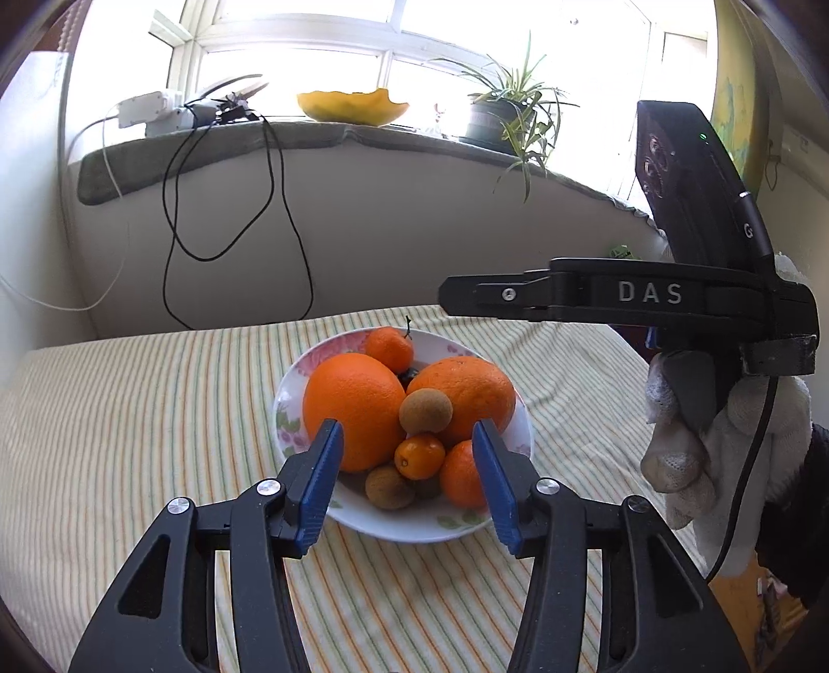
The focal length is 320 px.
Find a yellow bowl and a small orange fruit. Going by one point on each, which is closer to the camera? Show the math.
Yellow bowl: at (372, 108), depth ≈ 36.6 cm
Small orange fruit: at (418, 456), depth ≈ 15.4 cm
Comparison: 15.4 < 36.6
Answer: small orange fruit
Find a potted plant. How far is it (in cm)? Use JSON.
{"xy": [516, 115], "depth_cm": 39.4}
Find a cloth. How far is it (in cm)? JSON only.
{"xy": [188, 403], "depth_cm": 20.1}
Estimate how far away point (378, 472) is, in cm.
16.0
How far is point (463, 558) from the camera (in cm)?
15.5
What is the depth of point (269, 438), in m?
0.199
